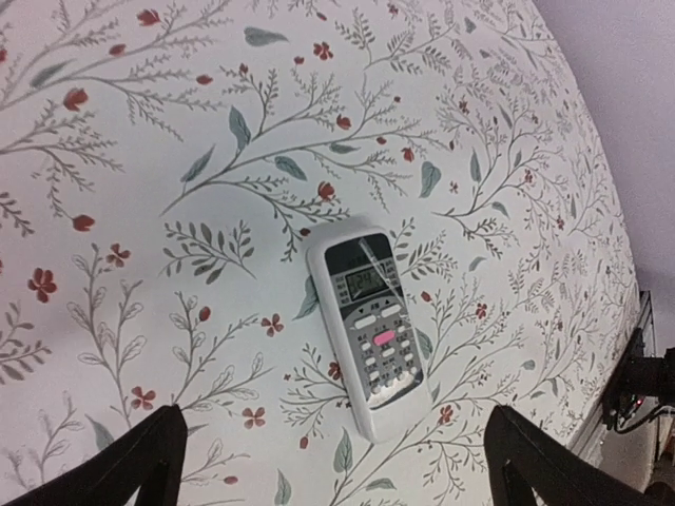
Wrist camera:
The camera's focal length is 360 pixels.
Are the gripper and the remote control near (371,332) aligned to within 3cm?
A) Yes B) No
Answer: B) No
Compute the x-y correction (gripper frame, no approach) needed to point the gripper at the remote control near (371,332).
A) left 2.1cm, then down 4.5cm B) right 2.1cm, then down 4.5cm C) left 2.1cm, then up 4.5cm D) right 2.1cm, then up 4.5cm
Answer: B) right 2.1cm, then down 4.5cm
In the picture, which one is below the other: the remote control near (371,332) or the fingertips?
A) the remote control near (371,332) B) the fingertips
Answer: B) the fingertips
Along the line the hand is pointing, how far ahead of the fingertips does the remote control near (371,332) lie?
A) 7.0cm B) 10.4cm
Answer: B) 10.4cm
